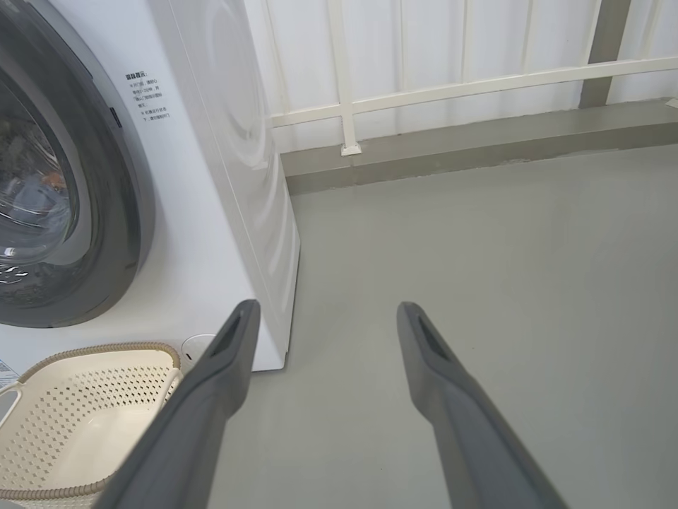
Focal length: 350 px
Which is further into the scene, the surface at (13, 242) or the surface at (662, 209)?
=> The surface at (662, 209) is further away.
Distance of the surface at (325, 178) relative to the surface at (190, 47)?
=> Somewhere around 0.73 m.
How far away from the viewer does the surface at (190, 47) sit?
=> Close to 0.35 m.
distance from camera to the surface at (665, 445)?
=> 0.40 m or so.
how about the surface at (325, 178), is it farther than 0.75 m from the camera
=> Yes.
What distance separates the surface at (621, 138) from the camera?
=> The depth is 1.01 m.
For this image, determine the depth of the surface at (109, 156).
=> 0.31 m.
